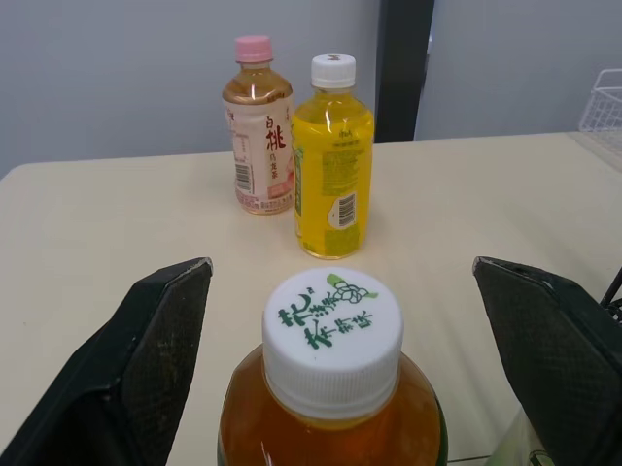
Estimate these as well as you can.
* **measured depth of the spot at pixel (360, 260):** 320mm
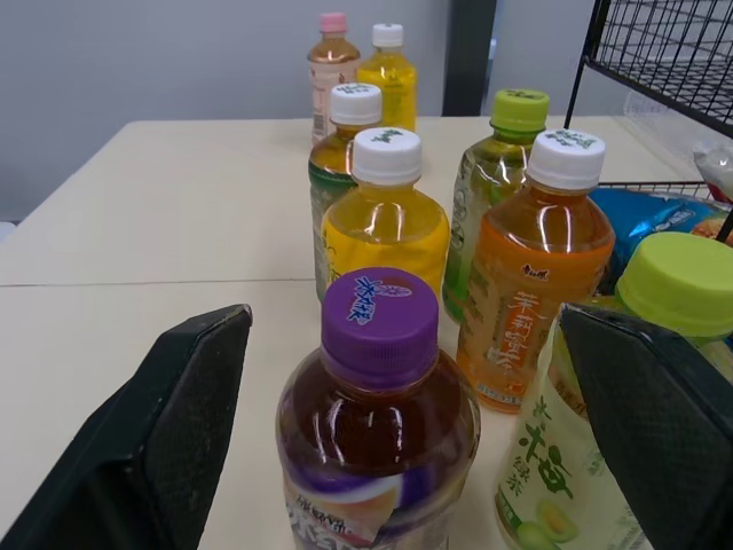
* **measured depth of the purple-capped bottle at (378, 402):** 124mm
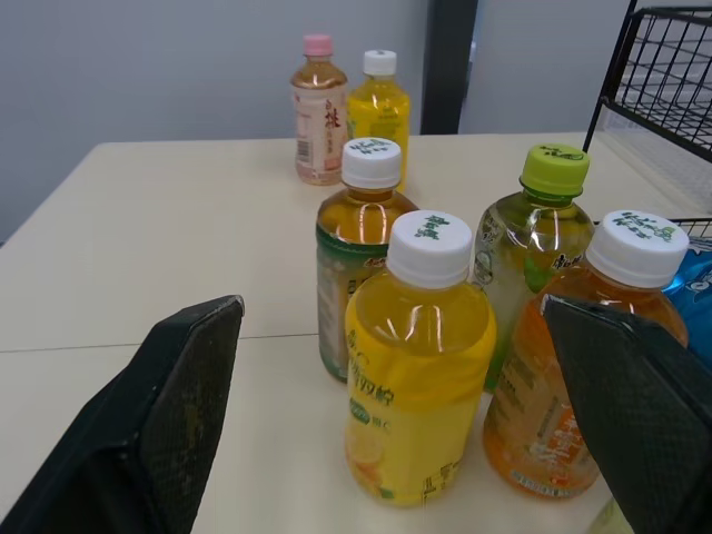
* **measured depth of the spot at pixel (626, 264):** 155mm
